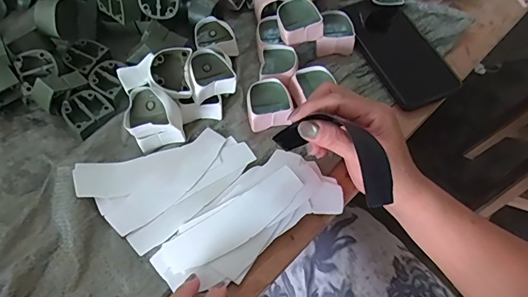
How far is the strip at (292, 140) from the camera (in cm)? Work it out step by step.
Edge pixels: (284, 128), (393, 201)
Real span: about 10.7 cm
Apparent span = sqrt((393 - 284)^2 + (201 - 128)^2) = 131 px
Focal length: about 420 px
Distance = focal length * real span / apparent span = 420 * 10.7 / 131 = 34.3 cm
